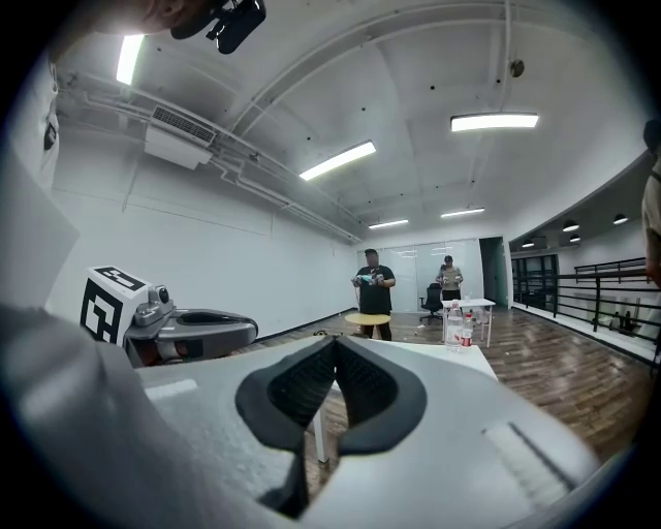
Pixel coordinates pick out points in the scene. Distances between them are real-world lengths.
| the spot at (328,209) → the spot at (355,282) length | 3.1 meters |
| the spot at (362,314) → the spot at (329,204) length | 3.5 meters |
| the spot at (455,359) → the spot at (309,123) length | 3.2 meters |
| depth at the spot at (455,359) | 0.6 meters |
| sensor-to-spot at (355,282) distance | 2.2 meters |
| farther from lens, the spot at (336,149) or the spot at (328,209) | the spot at (328,209) |
